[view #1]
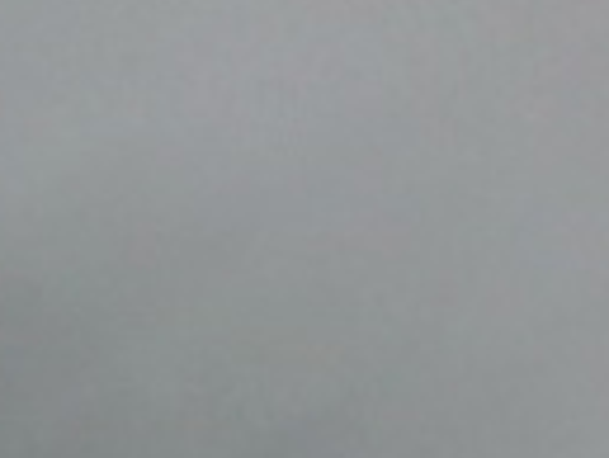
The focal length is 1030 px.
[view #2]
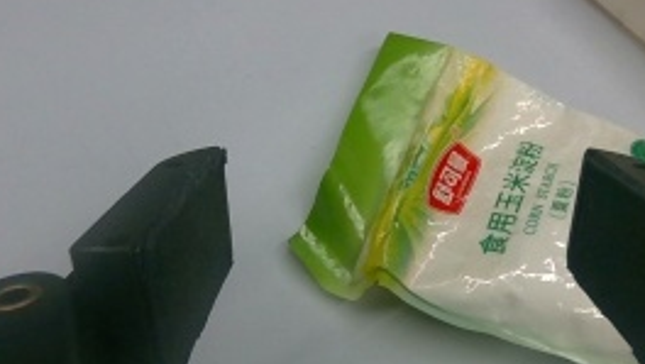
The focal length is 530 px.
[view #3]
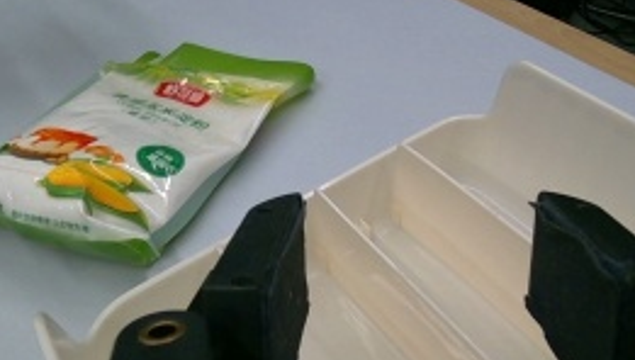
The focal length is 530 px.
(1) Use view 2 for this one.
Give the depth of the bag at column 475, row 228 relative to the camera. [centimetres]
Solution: roughly 21.2 cm
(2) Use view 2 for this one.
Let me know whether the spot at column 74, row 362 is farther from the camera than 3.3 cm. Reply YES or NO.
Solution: YES
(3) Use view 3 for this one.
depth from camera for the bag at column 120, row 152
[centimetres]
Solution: roughly 29.9 cm
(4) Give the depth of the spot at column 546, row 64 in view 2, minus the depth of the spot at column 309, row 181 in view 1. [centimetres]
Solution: 7.2 cm
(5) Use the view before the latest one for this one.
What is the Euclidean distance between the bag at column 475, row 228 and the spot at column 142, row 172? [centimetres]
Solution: roughly 14.5 cm
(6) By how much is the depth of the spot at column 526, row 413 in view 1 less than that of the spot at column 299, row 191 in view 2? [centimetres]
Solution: 3.5 cm
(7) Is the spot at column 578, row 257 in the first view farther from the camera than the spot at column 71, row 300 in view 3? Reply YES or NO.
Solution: NO
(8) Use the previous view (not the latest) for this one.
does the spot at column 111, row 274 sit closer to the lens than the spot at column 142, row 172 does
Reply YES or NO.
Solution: YES
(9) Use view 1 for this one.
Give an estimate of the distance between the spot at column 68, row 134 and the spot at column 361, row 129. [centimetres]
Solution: roughly 6.7 cm
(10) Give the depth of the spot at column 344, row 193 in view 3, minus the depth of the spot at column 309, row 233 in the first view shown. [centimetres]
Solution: 4.6 cm
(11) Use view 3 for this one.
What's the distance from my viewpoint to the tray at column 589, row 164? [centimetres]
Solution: roughly 23.7 cm
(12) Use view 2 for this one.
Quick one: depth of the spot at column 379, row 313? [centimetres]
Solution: roughly 21.0 cm
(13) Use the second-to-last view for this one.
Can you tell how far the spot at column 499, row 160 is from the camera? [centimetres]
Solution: roughly 23.6 cm
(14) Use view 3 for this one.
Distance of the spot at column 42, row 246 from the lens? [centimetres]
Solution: roughly 31.1 cm
